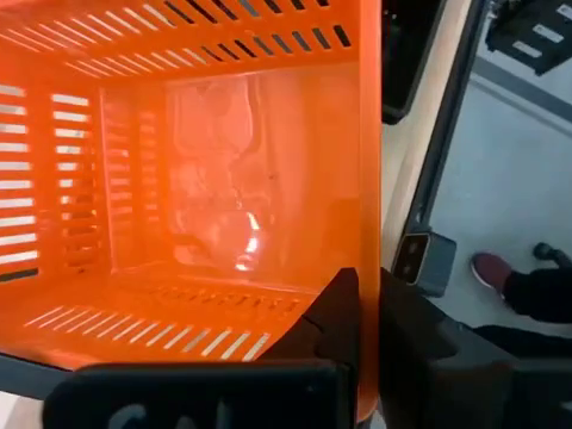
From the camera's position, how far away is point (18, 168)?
0.20 m

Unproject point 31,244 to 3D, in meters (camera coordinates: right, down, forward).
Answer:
(-0.126, 0.015, 0.204)

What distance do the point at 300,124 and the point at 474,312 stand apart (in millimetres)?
1170

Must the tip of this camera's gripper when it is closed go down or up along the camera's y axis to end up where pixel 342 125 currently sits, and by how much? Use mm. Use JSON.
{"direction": "up", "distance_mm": 64}

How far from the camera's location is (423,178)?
341 mm

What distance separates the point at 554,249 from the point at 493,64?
68.8cm

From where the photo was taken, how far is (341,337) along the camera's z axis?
0.07 m

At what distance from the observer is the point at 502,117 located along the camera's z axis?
51.13 inches

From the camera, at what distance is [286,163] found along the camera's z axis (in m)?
0.20

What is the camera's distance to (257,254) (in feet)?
0.70

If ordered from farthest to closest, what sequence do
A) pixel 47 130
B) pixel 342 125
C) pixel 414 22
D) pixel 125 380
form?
pixel 414 22 → pixel 47 130 → pixel 342 125 → pixel 125 380

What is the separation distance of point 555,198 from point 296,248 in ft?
4.70

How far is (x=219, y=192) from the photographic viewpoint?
0.725ft

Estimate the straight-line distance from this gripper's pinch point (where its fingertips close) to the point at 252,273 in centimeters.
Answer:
11.4

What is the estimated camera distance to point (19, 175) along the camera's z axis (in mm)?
201

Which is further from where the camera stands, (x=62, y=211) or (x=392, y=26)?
(x=392, y=26)

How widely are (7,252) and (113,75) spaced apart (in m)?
0.11

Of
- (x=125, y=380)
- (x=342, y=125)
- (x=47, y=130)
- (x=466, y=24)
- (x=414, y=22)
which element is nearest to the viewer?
(x=125, y=380)

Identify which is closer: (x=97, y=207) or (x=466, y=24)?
(x=97, y=207)

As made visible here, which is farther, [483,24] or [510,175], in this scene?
[510,175]

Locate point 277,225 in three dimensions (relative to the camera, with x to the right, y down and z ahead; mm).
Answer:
(-4, 6, 208)

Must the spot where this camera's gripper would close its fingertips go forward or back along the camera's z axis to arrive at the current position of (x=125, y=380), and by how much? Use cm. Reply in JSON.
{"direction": "back", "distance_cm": 7.1}

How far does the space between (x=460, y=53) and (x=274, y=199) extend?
0.944ft

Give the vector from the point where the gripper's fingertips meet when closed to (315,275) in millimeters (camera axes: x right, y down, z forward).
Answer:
(-6, 12, 92)

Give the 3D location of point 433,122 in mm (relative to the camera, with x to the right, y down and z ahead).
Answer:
(139, -87, 352)

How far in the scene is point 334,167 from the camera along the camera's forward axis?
192 millimetres

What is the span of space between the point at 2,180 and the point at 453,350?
0.21 meters
